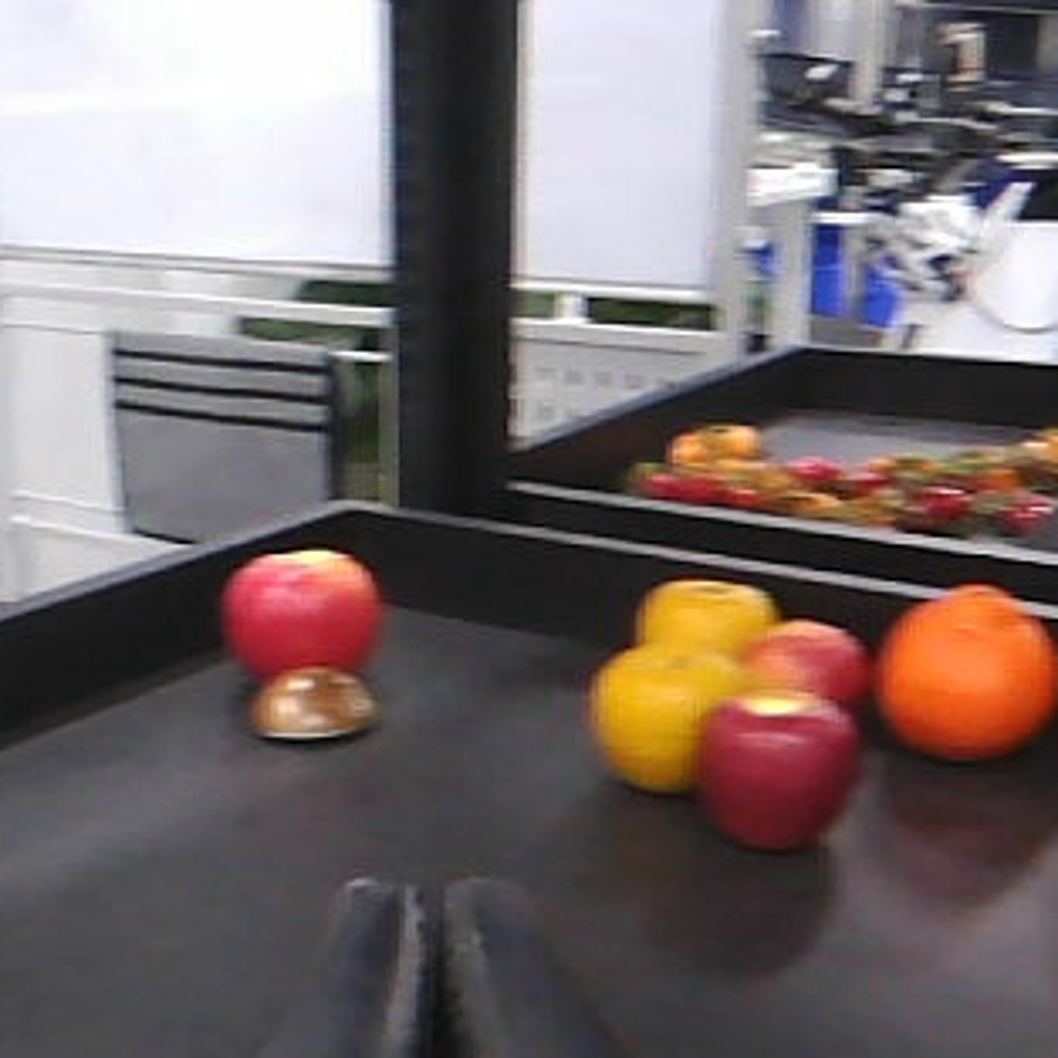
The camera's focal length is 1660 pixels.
Measure the width of the bright red fruit near (305, 606) from the image.
=> The real width of the bright red fruit near (305, 606) is roughly 0.095 m.
